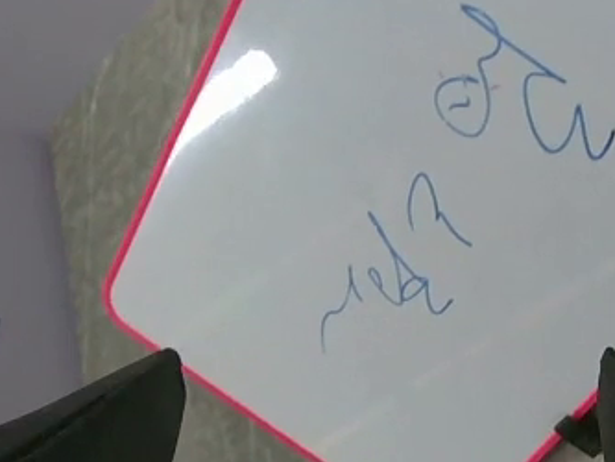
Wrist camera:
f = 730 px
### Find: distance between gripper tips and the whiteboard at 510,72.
roughly 25.9 cm

